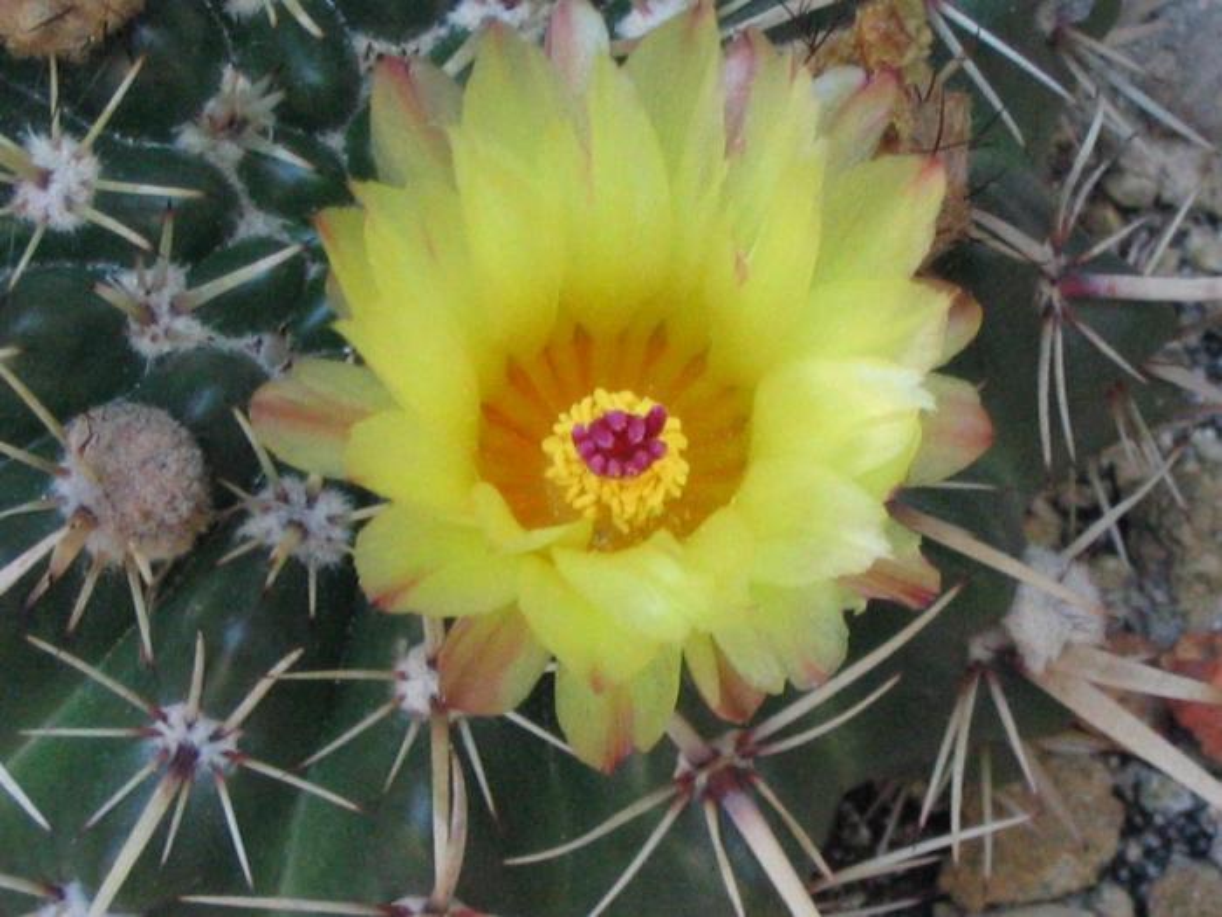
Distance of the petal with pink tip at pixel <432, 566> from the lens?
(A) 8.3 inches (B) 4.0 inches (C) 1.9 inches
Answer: A
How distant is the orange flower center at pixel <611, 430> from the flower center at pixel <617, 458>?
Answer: 0.1 inches
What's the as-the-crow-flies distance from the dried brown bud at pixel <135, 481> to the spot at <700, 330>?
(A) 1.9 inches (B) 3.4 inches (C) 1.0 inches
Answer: A
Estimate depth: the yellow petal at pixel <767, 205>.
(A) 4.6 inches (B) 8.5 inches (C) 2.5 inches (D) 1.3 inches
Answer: B
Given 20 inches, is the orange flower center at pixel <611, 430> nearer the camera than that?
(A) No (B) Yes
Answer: B
